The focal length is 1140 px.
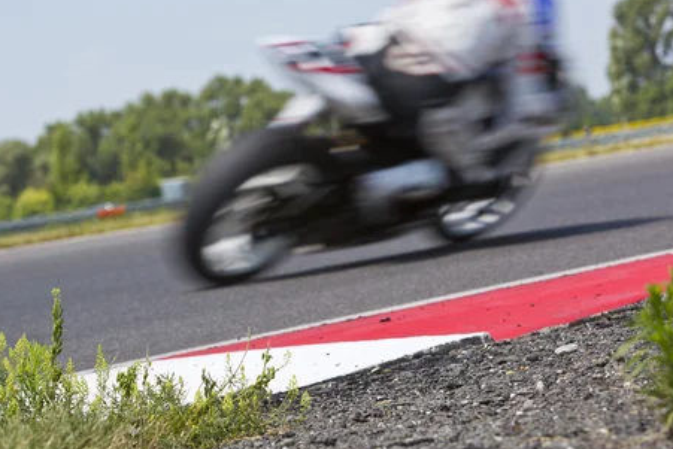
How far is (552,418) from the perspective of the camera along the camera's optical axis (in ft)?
8.75

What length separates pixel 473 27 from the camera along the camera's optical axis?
6190 millimetres

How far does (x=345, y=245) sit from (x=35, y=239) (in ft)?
32.0

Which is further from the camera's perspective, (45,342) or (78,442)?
(45,342)

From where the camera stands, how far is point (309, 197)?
6.11 m

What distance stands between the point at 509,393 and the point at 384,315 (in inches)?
72.0

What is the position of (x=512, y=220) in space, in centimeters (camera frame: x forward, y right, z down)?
(906, 139, -4)

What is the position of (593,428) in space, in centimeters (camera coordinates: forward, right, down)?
(249, 55, 44)

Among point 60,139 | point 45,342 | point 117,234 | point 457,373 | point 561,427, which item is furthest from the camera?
point 60,139

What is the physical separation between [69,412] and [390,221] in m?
3.76

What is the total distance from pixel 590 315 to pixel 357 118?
8.61 feet

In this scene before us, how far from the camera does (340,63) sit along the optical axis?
6.26 meters

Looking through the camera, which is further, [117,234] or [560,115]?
[117,234]

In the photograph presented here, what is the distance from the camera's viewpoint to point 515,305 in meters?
4.53

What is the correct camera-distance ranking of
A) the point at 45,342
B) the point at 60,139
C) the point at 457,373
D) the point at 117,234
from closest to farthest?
the point at 457,373 → the point at 45,342 → the point at 117,234 → the point at 60,139

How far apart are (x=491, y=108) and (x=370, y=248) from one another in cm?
201

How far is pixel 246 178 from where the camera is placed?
590 centimetres

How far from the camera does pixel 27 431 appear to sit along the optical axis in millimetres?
2594

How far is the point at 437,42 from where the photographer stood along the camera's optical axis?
6.18m

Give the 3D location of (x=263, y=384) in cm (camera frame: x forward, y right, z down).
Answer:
(307, -20, 43)

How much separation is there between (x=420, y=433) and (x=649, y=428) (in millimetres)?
545

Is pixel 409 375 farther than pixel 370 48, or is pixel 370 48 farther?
pixel 370 48

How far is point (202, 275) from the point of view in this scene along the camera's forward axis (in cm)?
624
